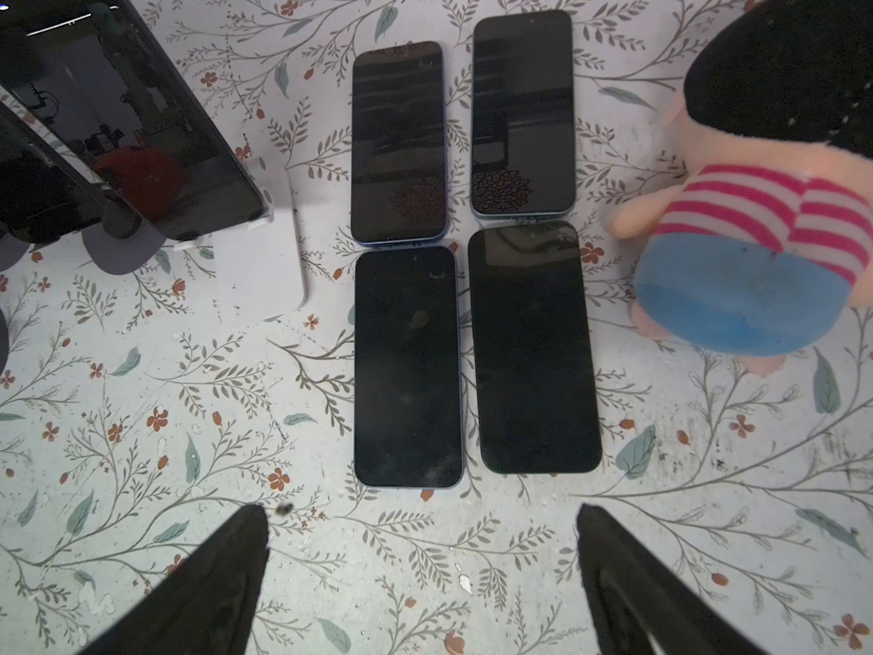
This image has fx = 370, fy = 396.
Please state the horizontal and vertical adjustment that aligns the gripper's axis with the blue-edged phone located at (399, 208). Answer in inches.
0.5 in to the left and 1.4 in up.
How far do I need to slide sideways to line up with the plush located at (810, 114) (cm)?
16.9 cm to the right.
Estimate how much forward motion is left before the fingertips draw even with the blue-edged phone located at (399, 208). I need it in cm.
20.7 cm.
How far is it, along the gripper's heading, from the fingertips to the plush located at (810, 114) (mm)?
114 mm.
